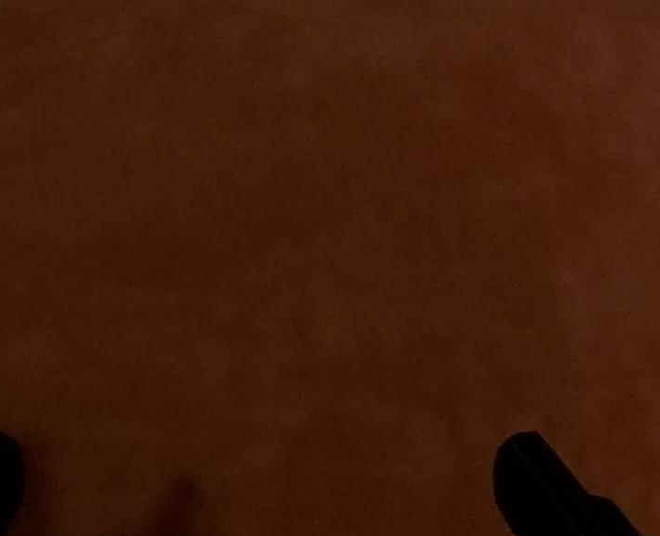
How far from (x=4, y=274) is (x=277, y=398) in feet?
0.60

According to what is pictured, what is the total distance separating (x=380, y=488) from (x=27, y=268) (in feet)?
0.77

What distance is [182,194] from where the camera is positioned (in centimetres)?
32.7

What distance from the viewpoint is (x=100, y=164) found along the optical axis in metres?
0.34

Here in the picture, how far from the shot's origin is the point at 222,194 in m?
0.33

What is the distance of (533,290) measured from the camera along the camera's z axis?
0.29 metres

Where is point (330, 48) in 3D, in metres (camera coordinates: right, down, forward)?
(0.003, -0.160, 0.395)

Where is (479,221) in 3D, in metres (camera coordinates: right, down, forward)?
(0.086, -0.026, 0.317)

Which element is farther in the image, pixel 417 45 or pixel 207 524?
pixel 417 45

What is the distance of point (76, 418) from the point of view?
0.26 meters

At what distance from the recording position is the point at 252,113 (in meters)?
0.36

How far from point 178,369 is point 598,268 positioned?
0.24 metres

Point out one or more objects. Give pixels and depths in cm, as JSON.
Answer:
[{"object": "orange bed", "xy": [307, 201], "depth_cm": 32.4}]

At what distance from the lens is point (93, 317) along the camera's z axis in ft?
0.94

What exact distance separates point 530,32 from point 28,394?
17.19 inches

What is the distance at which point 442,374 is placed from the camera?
0.27 metres

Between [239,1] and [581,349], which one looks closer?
[581,349]
